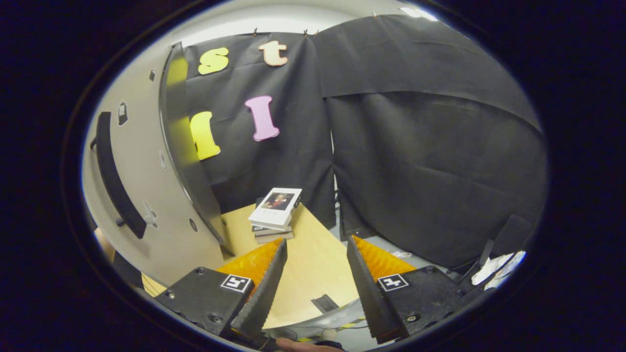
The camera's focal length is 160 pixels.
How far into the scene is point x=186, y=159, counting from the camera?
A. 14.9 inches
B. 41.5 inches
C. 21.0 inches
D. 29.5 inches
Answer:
A
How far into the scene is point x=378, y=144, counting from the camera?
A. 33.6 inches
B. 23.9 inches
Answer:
A
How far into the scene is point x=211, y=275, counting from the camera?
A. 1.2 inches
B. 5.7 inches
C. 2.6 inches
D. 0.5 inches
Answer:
C
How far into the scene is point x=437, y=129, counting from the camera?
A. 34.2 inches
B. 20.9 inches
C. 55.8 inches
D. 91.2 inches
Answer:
B
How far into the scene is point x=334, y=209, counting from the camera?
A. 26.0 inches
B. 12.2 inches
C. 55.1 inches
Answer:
C
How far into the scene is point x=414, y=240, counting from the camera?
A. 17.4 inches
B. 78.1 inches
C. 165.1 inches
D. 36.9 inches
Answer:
D
